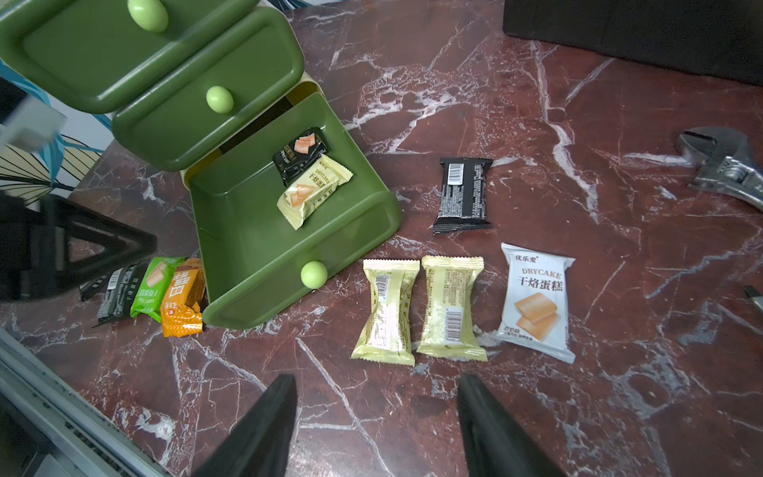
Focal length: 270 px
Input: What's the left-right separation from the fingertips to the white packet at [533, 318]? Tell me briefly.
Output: Approximately 12cm right.
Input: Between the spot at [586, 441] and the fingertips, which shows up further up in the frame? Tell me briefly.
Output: The fingertips are further up in the frame.
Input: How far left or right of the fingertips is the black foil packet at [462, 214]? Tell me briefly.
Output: My estimate is 8cm right.
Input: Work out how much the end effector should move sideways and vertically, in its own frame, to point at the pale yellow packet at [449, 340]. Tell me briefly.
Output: You'd move 6cm right and 7cm down.
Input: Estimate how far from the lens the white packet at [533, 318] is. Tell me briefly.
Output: About 21cm from the camera.
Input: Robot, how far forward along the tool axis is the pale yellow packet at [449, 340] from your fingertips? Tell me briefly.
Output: 9cm from the fingertips.
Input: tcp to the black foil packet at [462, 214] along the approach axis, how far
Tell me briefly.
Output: Roughly 18cm ahead of the tips.
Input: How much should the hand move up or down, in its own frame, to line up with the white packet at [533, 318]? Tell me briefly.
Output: It's 6cm down.
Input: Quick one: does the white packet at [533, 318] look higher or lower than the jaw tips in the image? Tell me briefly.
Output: The white packet at [533, 318] is higher in the image.
